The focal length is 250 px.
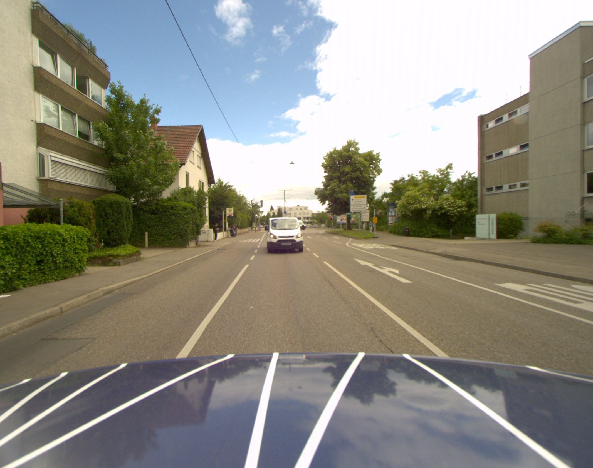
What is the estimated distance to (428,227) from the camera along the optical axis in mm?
27884

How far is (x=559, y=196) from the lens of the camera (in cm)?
2044

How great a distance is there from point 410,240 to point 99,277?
2382 centimetres

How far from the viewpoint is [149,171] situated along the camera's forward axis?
15487mm

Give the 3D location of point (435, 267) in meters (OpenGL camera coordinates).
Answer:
(5.71, -1.40, -11.18)

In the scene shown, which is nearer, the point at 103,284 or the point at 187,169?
the point at 103,284

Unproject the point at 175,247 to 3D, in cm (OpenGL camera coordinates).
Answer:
(-832, -90, -1657)

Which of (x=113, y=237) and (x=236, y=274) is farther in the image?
(x=113, y=237)

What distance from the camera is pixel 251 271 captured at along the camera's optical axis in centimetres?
918

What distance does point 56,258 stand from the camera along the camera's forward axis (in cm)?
648

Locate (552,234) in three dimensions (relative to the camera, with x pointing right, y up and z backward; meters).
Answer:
(14.56, -0.02, -15.88)

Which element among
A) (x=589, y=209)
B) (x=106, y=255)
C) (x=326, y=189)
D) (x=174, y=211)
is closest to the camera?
(x=106, y=255)

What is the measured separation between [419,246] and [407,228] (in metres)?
8.86

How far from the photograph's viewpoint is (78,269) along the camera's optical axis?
7294 mm

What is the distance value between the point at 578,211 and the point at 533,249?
7.82 meters

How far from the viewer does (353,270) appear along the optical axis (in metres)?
10.1

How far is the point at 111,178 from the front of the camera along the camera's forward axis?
1418cm

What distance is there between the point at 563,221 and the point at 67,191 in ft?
107

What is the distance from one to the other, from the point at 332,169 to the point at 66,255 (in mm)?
40647

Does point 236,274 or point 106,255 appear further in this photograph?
point 106,255

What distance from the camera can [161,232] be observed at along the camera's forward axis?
16543 mm

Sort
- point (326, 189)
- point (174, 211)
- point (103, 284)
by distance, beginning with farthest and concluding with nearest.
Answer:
point (326, 189) → point (174, 211) → point (103, 284)

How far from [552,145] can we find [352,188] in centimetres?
2068
